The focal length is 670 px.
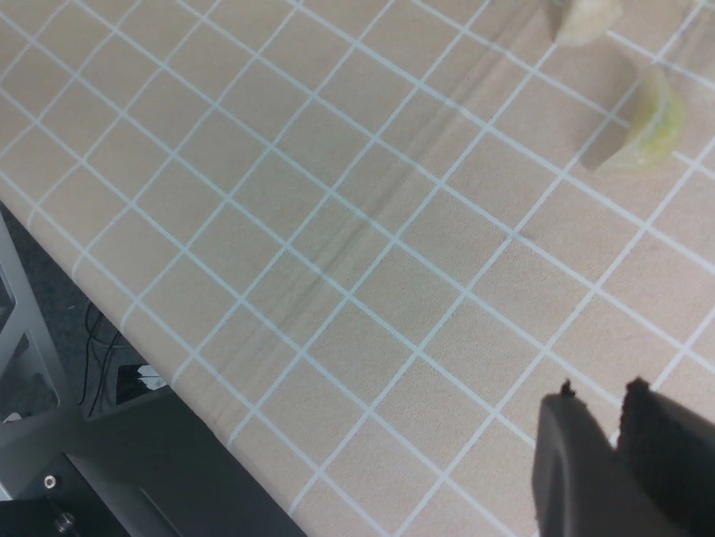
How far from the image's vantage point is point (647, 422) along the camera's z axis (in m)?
0.098

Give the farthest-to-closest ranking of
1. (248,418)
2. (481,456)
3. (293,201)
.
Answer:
(293,201)
(248,418)
(481,456)

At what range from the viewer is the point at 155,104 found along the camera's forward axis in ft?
1.421

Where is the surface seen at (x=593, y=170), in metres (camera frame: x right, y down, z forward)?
(0.123, -0.051, 0.361)

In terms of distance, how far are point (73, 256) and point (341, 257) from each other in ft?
0.562

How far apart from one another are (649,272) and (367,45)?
20.7 cm

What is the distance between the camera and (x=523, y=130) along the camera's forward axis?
1.232ft

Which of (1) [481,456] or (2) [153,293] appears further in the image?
(2) [153,293]

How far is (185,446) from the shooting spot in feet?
1.987

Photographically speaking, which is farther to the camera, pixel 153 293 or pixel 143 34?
pixel 143 34

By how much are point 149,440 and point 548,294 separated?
0.418m

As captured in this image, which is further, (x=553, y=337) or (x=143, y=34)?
(x=143, y=34)

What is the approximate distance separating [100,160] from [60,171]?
29 millimetres

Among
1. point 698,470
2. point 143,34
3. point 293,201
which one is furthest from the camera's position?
point 143,34

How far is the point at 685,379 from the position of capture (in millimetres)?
326

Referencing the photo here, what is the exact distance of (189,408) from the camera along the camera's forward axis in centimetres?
38.0

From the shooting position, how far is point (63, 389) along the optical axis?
61.2 centimetres

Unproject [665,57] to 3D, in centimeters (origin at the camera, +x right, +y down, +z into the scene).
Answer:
(16.3, -11.2, 36.9)

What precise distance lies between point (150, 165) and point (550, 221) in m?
0.243

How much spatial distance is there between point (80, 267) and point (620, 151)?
1.034 ft

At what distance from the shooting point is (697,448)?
3.59 inches

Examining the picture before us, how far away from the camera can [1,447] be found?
535mm

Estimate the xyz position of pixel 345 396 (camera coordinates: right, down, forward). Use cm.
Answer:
(-0.7, 6.8, 35.8)
